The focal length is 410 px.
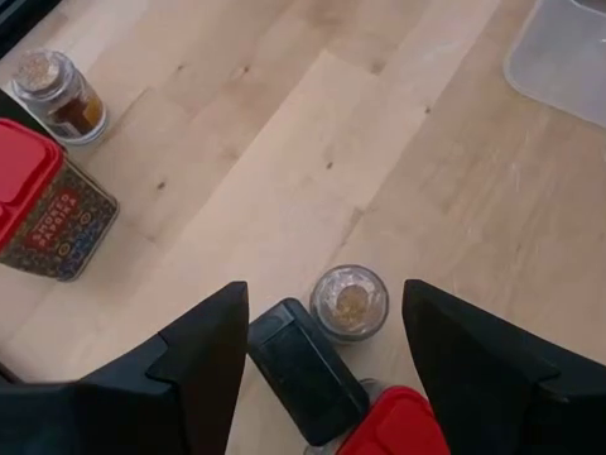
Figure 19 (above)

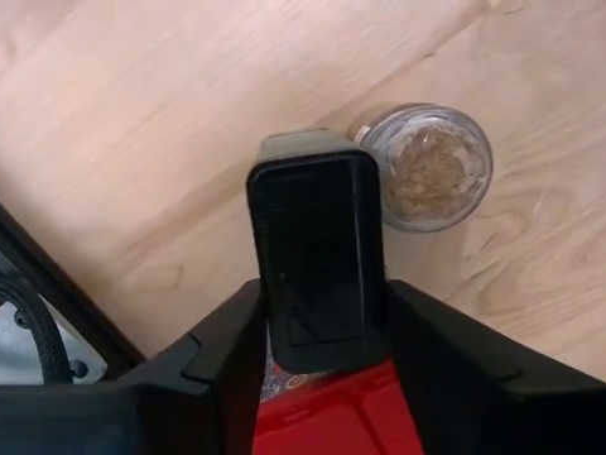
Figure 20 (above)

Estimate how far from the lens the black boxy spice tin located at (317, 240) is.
~96 mm
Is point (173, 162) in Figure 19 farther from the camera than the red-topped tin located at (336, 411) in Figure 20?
Yes
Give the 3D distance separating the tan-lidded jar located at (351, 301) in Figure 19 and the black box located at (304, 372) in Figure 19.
~49 mm
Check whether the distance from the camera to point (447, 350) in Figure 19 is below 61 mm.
No
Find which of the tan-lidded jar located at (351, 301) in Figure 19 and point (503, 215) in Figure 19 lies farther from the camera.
Point (503, 215) in Figure 19
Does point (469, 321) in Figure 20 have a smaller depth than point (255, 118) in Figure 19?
Yes
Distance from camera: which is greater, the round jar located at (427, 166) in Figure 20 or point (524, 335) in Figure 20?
Point (524, 335) in Figure 20
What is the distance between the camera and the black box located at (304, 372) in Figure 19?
~168 mm
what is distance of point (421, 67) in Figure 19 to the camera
~313 mm
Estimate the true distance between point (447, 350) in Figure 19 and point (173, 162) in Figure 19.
~243 mm
